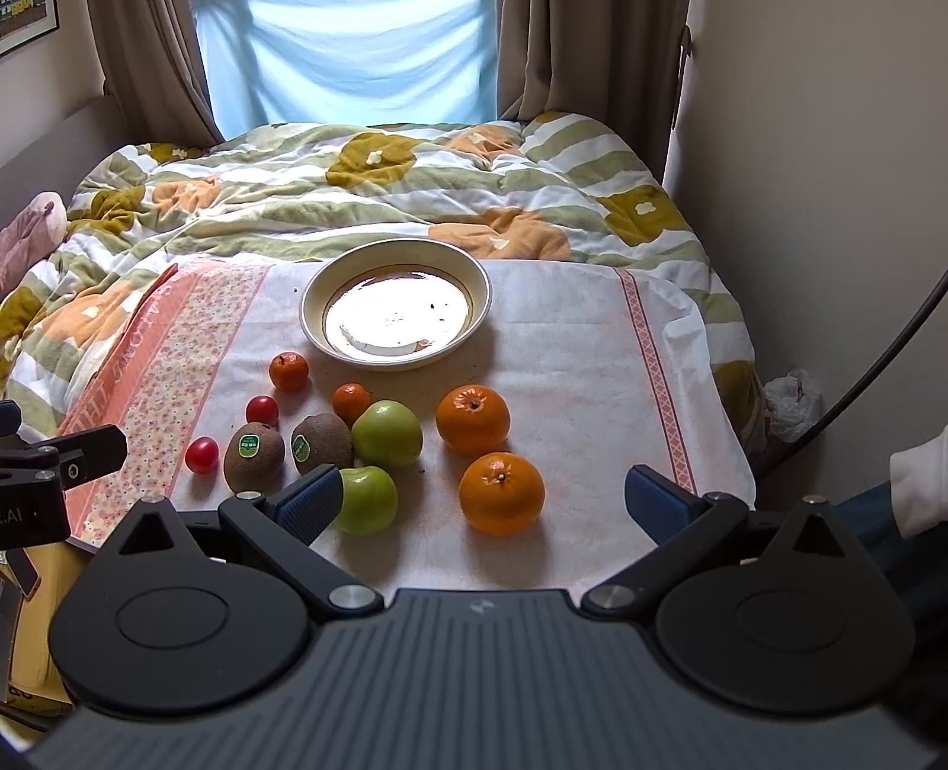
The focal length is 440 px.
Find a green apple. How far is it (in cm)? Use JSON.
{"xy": [386, 434], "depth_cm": 33.1}
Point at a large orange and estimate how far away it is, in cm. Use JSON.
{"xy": [502, 493], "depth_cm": 29.4}
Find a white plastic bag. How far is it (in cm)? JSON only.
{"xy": [791, 397], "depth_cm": 72.9}
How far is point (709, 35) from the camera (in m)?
0.922
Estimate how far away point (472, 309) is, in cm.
47.1
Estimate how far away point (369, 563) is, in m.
0.300
